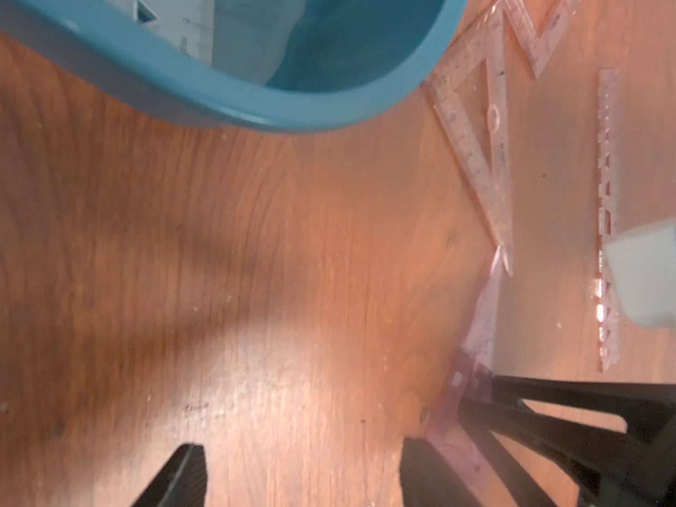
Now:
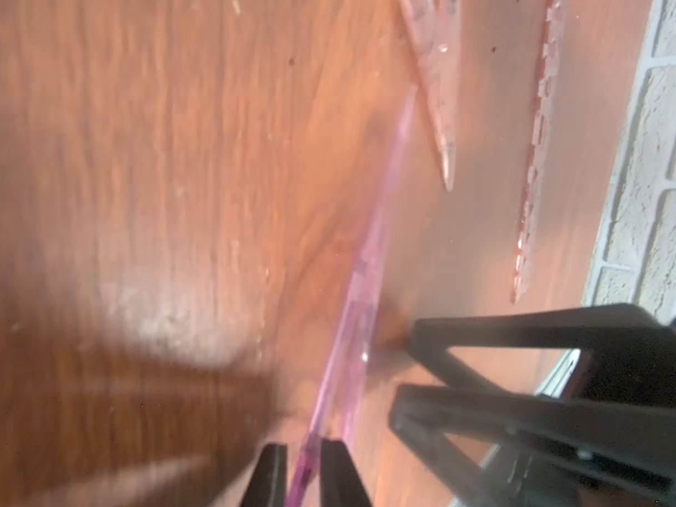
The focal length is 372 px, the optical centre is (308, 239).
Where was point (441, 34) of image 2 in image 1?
[495, 180]
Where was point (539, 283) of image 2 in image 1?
[636, 359]
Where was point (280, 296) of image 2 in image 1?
[396, 337]
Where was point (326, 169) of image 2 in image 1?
[421, 266]
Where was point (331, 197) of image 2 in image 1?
[425, 282]
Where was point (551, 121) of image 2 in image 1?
[620, 213]
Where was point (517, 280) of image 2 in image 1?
[603, 351]
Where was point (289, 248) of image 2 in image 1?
[401, 310]
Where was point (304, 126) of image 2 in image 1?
[409, 244]
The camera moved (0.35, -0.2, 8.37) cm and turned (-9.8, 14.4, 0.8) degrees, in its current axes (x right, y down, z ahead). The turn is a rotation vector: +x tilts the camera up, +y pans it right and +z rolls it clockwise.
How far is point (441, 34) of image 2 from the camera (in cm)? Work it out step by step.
In image 1: (495, 180)
Lens distortion: small, but non-square pixels can throw off triangulation
Estimated depth ≈ 12.5 cm
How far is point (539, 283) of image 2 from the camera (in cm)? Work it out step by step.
In image 1: (636, 359)
Lens distortion: small, but non-square pixels can throw off triangulation
Estimated depth ≈ 29.9 cm
